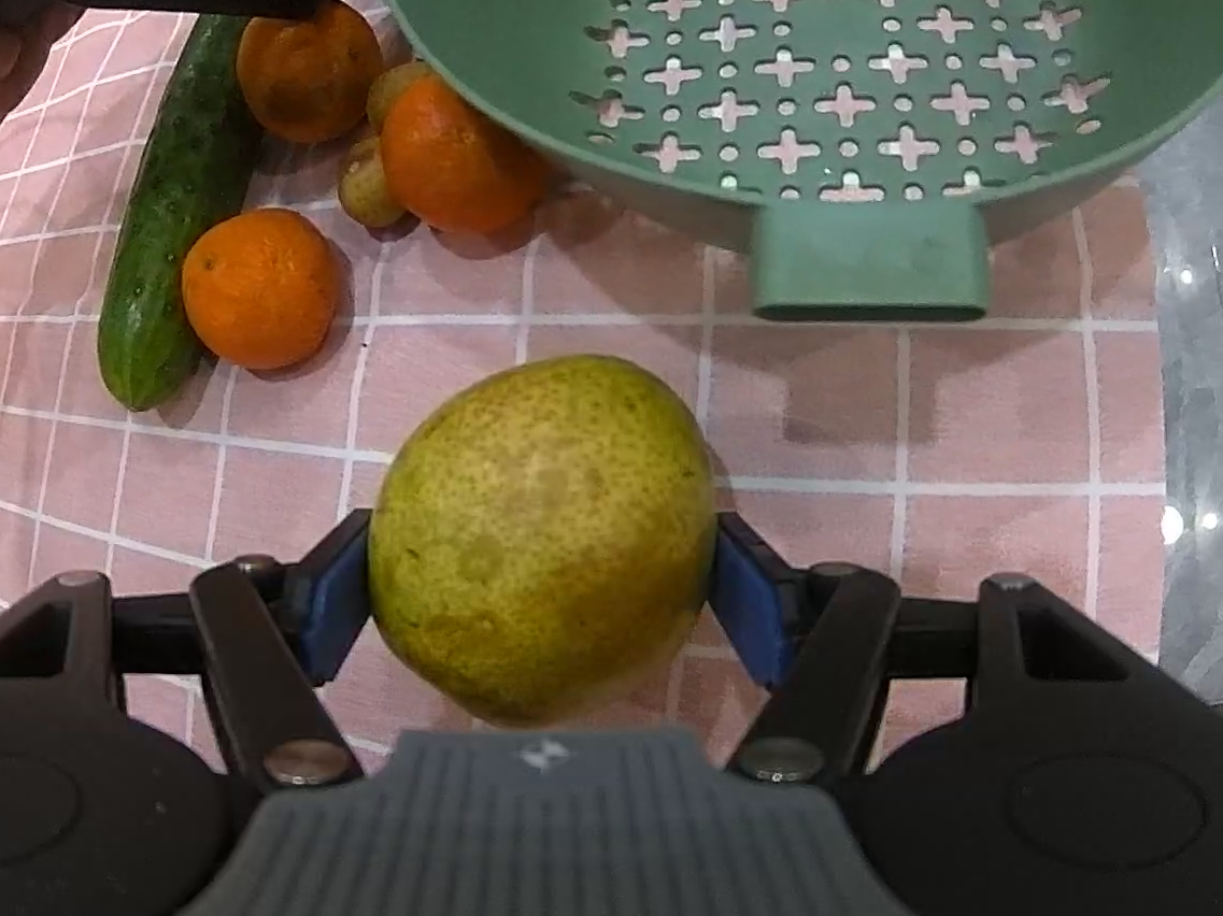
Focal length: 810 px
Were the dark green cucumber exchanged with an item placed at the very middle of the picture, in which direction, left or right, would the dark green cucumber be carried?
right
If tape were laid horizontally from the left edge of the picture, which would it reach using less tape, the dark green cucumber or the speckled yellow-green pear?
the dark green cucumber
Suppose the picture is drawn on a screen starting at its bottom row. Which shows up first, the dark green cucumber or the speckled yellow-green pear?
the speckled yellow-green pear
